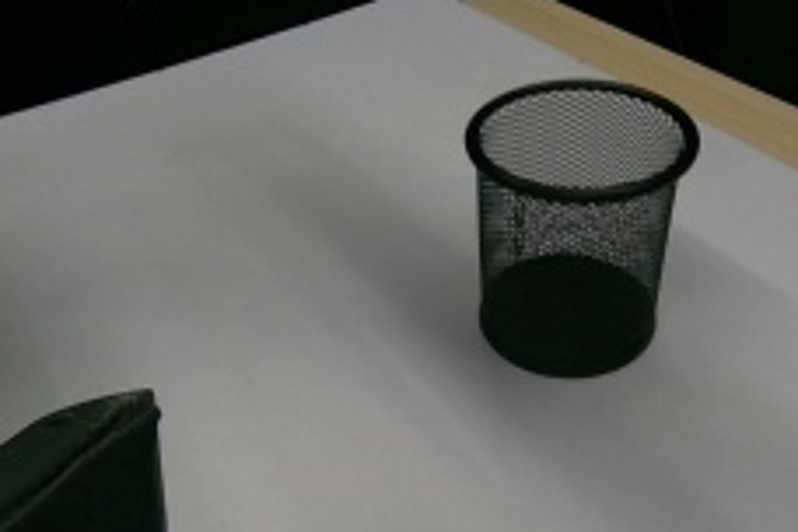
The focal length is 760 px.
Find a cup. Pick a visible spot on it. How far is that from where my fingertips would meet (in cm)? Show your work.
Where the fingertips would meet: pixel (517, 415), depth ≈ 11.2 cm
Cup: pixel (586, 145), depth ≈ 33.8 cm
Ahead = object depth - fingertip depth = 33.8 - 11.2 = 22.6 cm
Right of the fingertips ≈ 4.9 cm
Down from the fingertips ≈ -10.4 cm
Straight-line distance = sqrt(ahead^2 + right^2 + down^2) = sqrt(22.6^2 + 4.9^2 + (-10.4)^2) = 25.4 cm
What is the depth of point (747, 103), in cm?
53.8
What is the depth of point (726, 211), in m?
0.415
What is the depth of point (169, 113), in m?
0.529
